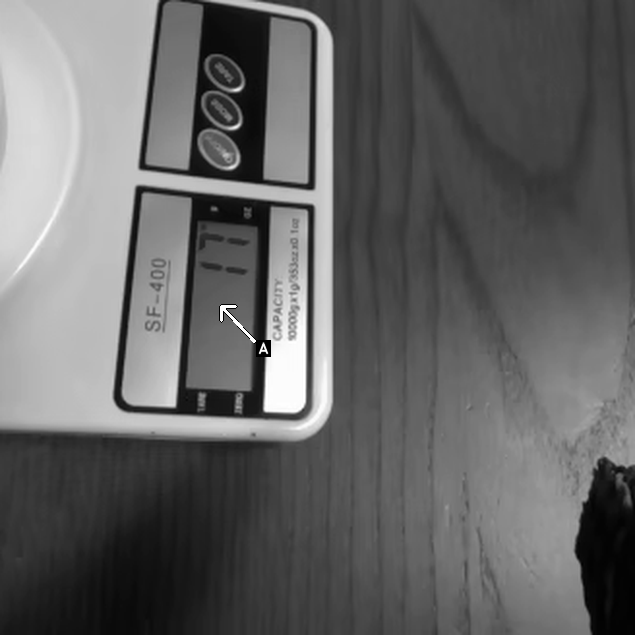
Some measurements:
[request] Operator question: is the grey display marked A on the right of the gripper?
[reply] no
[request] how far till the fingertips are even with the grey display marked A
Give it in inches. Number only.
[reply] 3.7
